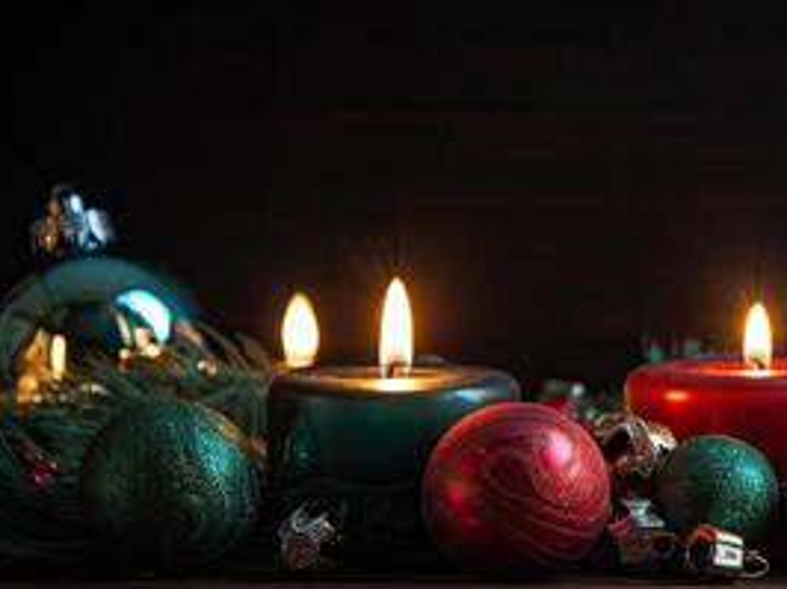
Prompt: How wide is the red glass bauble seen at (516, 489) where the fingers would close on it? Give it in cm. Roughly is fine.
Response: ~5 cm

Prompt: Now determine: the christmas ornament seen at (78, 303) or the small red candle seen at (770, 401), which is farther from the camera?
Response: the christmas ornament

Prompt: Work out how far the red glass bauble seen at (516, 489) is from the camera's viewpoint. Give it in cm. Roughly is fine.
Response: ~79 cm

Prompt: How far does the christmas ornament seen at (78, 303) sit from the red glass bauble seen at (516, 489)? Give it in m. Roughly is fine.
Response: ~0.32 m

